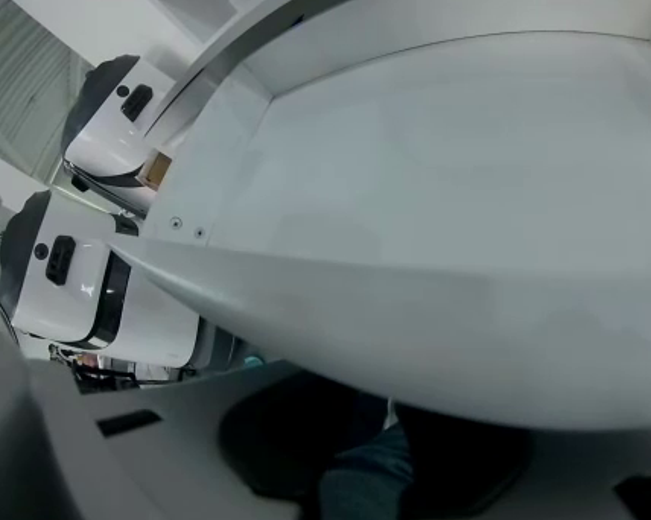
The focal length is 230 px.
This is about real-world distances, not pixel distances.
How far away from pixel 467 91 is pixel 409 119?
0.058m

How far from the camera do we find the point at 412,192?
0.143 meters

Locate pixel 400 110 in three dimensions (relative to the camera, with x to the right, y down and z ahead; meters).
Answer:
(0.062, -0.132, 0.169)

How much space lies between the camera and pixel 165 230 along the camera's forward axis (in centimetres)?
24.4

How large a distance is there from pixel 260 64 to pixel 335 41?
119 mm

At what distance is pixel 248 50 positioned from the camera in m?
0.243

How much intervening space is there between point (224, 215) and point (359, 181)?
0.181 m

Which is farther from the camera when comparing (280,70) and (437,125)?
(280,70)

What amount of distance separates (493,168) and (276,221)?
0.184m

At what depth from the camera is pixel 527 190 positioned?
0.102 meters

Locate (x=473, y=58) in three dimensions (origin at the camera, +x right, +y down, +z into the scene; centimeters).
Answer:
(13.4, -19.5, 14.1)

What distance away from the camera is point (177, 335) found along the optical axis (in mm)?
950

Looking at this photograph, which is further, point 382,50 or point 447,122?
point 382,50

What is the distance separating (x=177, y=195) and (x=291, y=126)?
0.514 feet

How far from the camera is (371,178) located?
164mm

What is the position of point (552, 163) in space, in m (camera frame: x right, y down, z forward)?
(0.151, -0.064, 0.099)

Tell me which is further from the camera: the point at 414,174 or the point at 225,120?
the point at 225,120

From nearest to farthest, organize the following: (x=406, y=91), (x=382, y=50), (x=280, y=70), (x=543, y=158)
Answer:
1. (x=543, y=158)
2. (x=406, y=91)
3. (x=382, y=50)
4. (x=280, y=70)

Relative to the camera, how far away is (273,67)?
0.877ft

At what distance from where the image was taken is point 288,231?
0.650 ft

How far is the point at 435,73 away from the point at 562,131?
13.1 centimetres

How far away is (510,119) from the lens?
11.0cm

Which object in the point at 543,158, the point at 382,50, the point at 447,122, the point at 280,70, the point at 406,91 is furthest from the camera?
the point at 280,70
